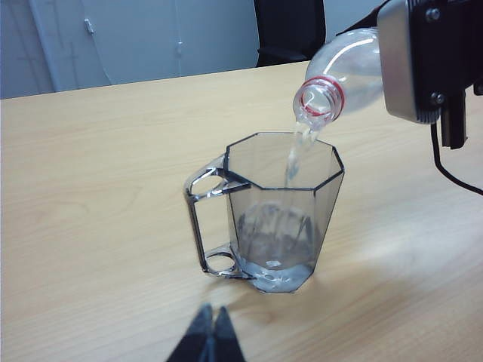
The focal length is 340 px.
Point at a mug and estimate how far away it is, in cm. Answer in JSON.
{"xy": [277, 220], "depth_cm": 21.7}
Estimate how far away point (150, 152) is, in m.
0.445
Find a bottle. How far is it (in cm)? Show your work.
Position in the image: (343, 75)
Edge pixels: (321, 47), (354, 109)
Size in pixels = sqrt((354 - 321)^2 + (109 - 47)^2) = 70 px
Actual size ≈ 4.9 cm
Depth = focal length * actual size / size in pixels = 340 * 4.9 / 70 = 23.8 cm
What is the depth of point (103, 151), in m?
0.444
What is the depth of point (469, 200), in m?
0.362
